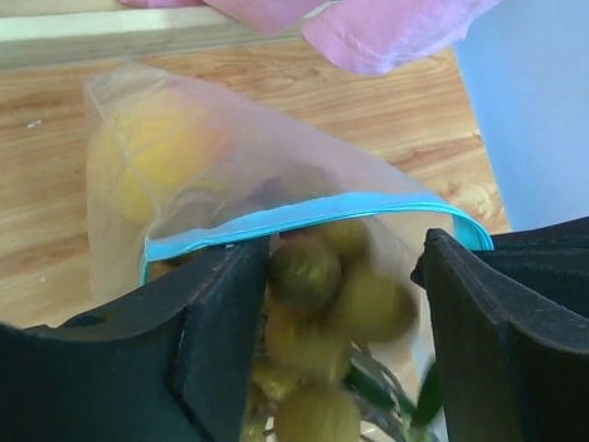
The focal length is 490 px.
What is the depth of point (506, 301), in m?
0.088
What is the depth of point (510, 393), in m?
0.069
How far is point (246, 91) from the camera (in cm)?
44.2
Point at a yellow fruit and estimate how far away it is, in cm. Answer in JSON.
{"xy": [319, 421], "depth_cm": 14.6}
